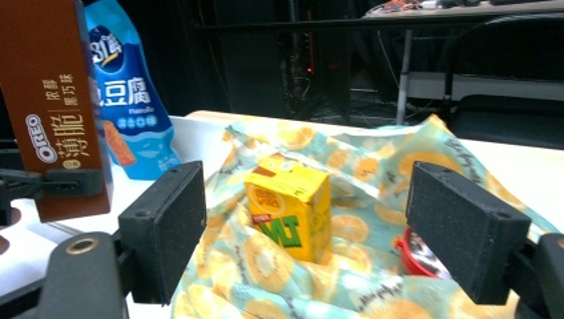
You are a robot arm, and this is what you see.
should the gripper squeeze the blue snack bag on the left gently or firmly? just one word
gently

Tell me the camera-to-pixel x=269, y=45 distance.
The camera is 1549 mm from pixel x=269, y=45.

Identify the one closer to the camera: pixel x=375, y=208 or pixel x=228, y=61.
It's pixel x=375, y=208.

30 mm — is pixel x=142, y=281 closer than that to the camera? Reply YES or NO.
NO

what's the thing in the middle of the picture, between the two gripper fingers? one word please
carton

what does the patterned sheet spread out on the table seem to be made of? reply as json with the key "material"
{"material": "fabric"}

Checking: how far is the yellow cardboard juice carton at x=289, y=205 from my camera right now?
Looks like 230 mm.

